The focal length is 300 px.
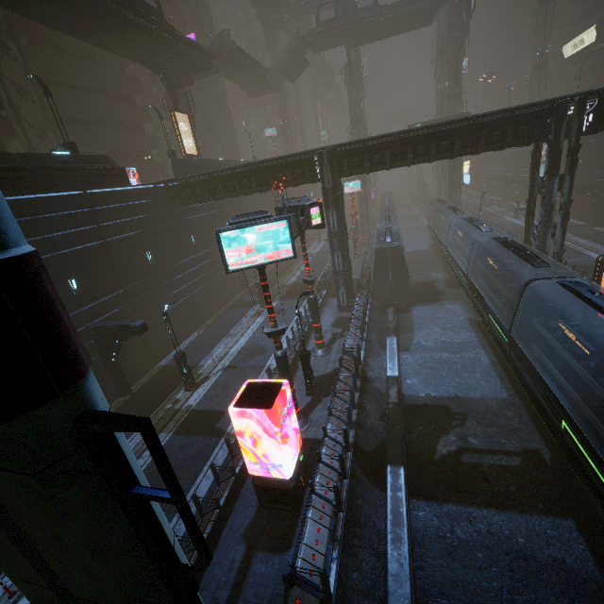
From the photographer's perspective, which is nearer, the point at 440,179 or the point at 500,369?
the point at 500,369

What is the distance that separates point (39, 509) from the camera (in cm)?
261

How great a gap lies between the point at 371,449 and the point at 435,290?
19507 millimetres

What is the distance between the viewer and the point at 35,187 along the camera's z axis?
1535 cm

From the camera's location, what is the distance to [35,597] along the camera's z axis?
373 cm

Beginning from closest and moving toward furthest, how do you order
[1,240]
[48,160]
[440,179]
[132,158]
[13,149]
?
[1,240]
[48,160]
[13,149]
[132,158]
[440,179]

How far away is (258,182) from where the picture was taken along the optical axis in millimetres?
21750

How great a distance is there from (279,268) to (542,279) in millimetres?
31271

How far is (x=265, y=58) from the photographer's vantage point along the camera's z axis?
78188 millimetres

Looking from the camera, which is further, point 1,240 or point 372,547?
point 372,547

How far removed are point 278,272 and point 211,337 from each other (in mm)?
16913

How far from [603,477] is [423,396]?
26.0 feet

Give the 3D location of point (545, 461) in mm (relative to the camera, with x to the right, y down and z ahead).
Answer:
(9397, 6162, 11633)

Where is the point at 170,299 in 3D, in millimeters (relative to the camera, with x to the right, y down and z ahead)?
(-10197, -183, 23391)

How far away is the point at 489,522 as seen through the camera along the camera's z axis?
33.1ft

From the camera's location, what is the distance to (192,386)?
18.0 metres

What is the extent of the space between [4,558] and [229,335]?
21.0 metres

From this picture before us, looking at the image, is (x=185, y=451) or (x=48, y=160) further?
(x=48, y=160)

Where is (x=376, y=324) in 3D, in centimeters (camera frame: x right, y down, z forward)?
(573, 172, 2336)

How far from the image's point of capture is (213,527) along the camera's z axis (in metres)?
9.78

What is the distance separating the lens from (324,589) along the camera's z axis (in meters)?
7.90

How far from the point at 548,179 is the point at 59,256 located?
91.2 ft

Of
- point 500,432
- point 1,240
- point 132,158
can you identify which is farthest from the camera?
point 132,158
